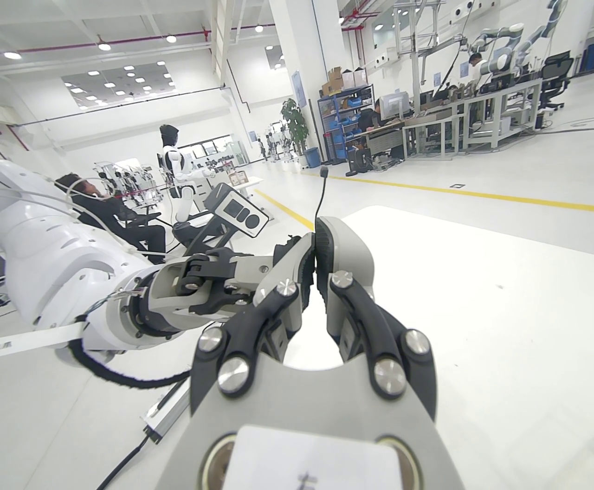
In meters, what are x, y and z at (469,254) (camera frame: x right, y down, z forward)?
(0.344, 0.056, 0.459)

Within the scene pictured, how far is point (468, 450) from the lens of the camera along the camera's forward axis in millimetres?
211

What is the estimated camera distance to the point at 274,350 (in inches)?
3.10

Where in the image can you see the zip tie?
(319, 204)

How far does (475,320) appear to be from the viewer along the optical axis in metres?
0.326

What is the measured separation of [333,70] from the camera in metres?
4.129

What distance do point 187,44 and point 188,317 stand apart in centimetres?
803.8

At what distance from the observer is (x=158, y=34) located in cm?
518.1

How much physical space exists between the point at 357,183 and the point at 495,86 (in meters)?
2.293

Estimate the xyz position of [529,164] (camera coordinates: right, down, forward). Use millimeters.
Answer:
(2439, -741, 2354)

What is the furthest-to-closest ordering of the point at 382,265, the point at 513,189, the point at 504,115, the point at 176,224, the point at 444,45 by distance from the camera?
1. the point at 444,45
2. the point at 504,115
3. the point at 176,224
4. the point at 513,189
5. the point at 382,265

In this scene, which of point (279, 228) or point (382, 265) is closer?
point (382, 265)

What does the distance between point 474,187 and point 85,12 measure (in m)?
7.247

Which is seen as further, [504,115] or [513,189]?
[504,115]

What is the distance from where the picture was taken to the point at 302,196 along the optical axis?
3.572 m

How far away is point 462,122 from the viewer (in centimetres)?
328.3

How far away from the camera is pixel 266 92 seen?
5930 mm

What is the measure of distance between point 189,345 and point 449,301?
5.228 ft
